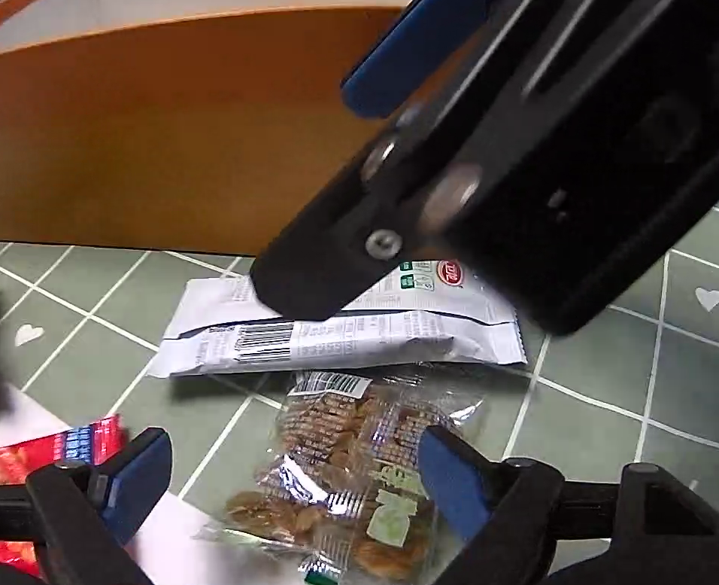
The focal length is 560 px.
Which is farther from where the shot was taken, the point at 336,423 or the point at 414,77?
the point at 336,423

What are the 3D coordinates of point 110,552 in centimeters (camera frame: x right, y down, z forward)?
(-3.4, 3.6, 6.7)

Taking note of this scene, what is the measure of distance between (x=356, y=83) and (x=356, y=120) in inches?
1.36

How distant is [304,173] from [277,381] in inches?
3.20

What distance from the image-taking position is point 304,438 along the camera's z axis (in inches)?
6.94

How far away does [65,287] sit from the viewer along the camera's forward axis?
0.253m

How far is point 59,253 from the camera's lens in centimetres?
27.1

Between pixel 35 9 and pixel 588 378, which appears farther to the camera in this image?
pixel 35 9

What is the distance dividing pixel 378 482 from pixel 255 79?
141 millimetres

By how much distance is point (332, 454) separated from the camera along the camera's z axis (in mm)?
170

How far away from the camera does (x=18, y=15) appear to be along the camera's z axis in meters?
0.298

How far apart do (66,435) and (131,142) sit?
0.123m

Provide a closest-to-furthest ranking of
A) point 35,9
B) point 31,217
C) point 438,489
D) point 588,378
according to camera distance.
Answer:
point 438,489, point 588,378, point 31,217, point 35,9

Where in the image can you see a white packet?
(345, 329)

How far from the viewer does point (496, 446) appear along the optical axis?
0.611 feet

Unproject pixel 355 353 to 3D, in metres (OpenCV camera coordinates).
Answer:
(-0.001, 0.021, 0.193)

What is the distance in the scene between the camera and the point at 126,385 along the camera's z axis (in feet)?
0.695

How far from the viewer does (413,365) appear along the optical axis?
0.206 metres
